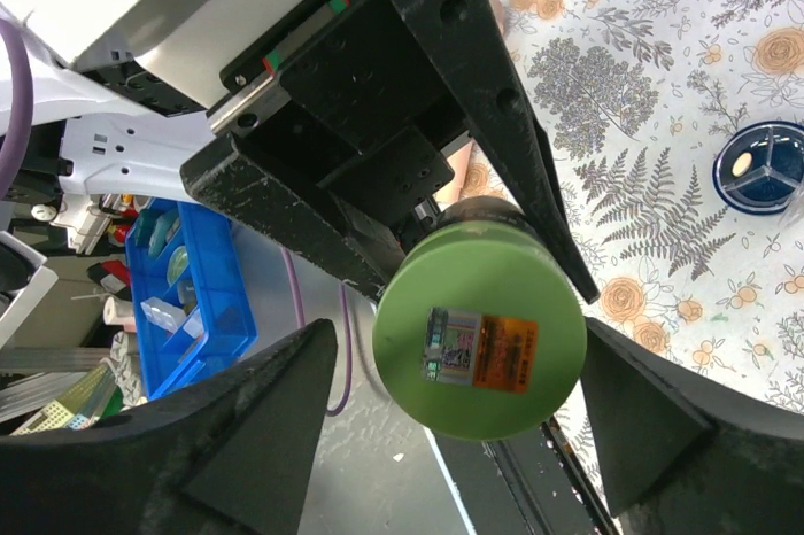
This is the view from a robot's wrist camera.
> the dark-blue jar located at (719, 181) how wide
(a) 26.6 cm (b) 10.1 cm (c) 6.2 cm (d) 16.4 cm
c
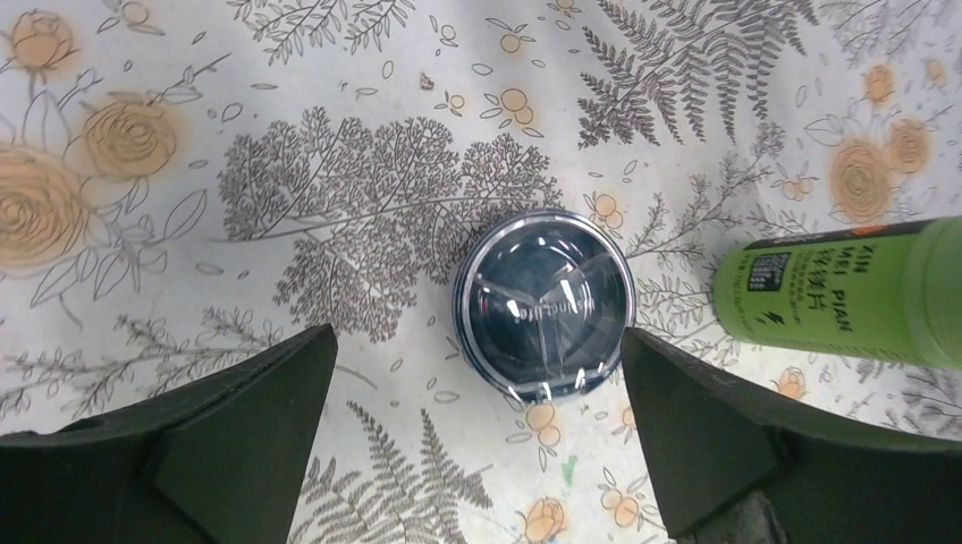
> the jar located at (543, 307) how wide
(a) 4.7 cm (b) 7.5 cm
b
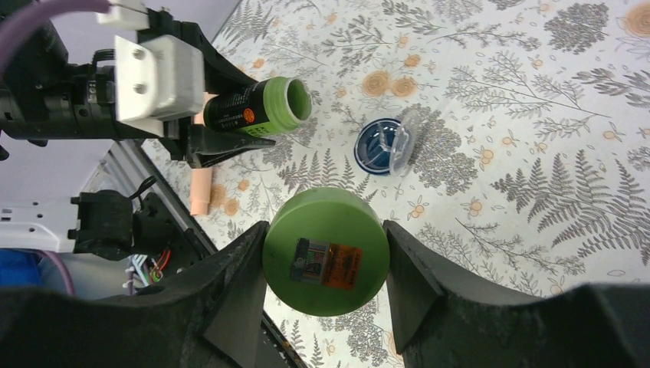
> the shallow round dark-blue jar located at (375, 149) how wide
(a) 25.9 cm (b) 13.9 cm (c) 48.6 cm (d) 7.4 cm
d
